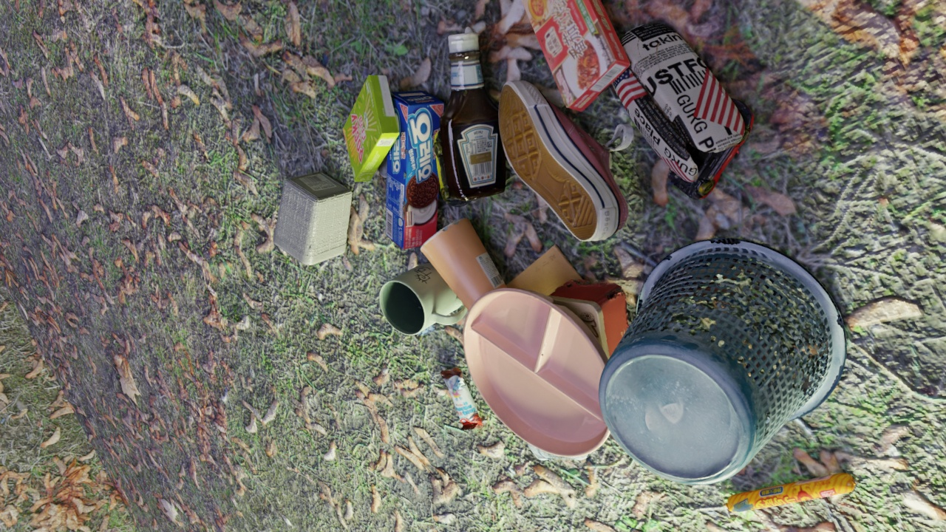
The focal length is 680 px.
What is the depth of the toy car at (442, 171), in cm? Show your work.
Opposite edges: (434, 135), (463, 204)
Physical size ≈ 9.8 cm
Size in the image = sqrt((463 - 434)^2 + (204 - 135)^2) = 75 px
Distance from the camera = focal length * physical size / size in the image = 680 * 9.8 / 75 = 88.9 cm
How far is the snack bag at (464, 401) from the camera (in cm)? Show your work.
Opposite edges: (450, 368), (473, 428)
Physical size ≈ 9.9 cm
Size in the image = sqrt((473 - 450)^2 + (428 - 368)^2) = 64 px
Distance from the camera = focal length * physical size / size in the image = 680 * 9.9 / 64 = 105.2 cm
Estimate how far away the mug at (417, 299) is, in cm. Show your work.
Opposite edges: (409, 269), (450, 324)
Physical size ≈ 9.7 cm
Size in the image = sqrt((450 - 409)^2 + (324 - 269)^2) = 69 px
Distance from the camera = focal length * physical size / size in the image = 680 * 9.7 / 69 = 95.6 cm
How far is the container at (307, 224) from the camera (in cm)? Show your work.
Opposite edges: (312, 174), (312, 265)
Physical size ≈ 14.3 cm
Size in the image = 265 - 174 = 91 px
Distance from the camera = focal length * physical size / size in the image = 680 * 14.3 / 91 = 106.9 cm
